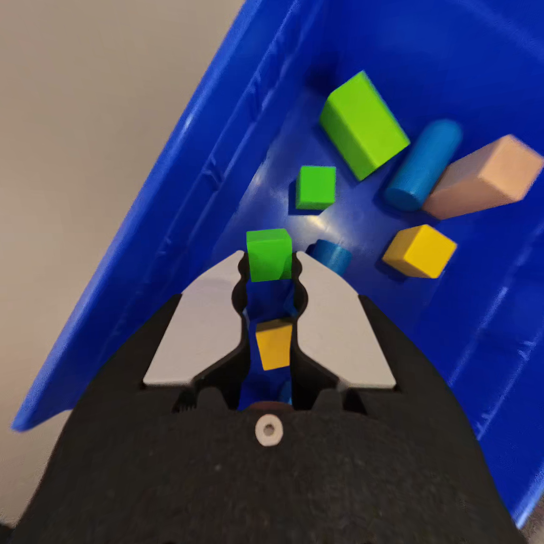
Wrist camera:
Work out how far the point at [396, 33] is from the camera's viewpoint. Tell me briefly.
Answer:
141 mm from the camera.
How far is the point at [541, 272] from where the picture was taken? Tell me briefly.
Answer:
Approximately 137 mm.
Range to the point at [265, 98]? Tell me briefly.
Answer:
Looks like 137 mm.
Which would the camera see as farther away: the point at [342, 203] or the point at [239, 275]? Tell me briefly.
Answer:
I think the point at [342, 203].
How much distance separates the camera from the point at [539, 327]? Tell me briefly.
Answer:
Depth: 126 mm.
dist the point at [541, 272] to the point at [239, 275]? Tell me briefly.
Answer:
Just about 180 mm.
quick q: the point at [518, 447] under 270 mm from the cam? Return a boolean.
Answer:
True
